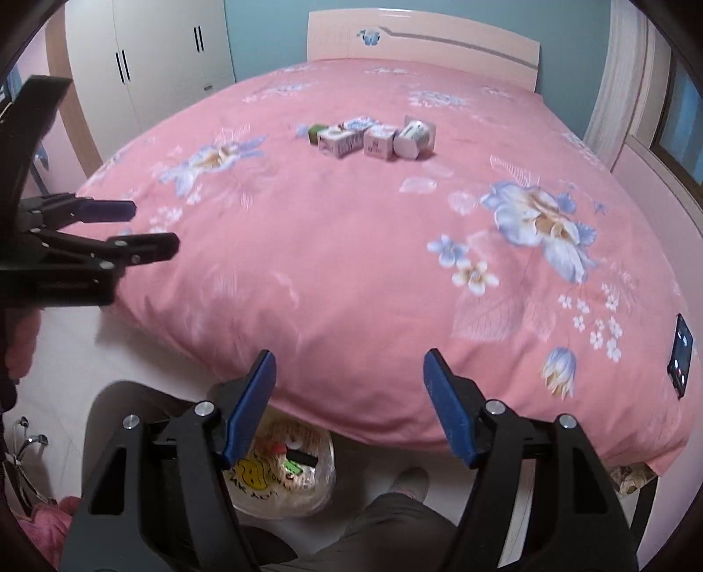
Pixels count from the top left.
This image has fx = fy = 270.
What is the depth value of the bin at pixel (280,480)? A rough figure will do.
About 53 centimetres from the camera.
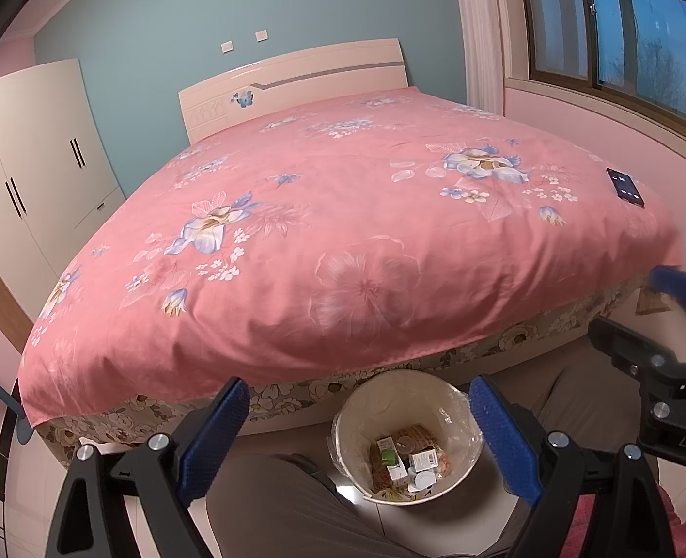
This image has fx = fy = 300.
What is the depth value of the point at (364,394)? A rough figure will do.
About 52 centimetres from the camera.
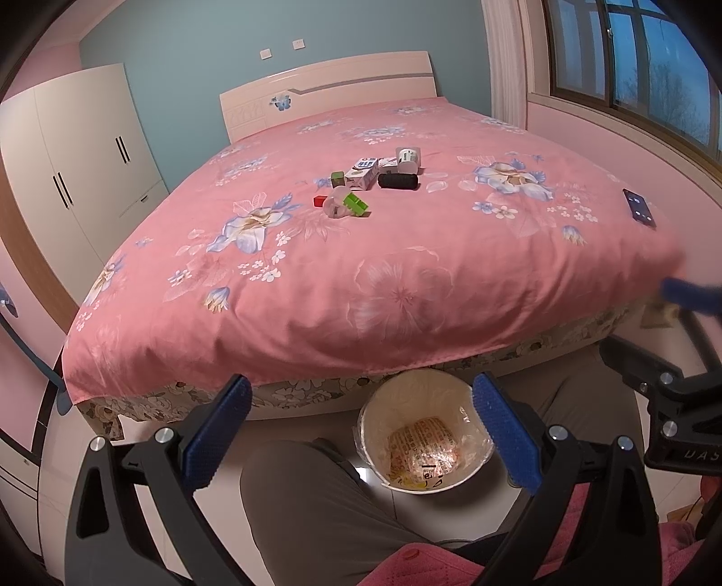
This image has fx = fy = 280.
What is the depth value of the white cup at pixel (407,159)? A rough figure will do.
About 59 centimetres from the camera.
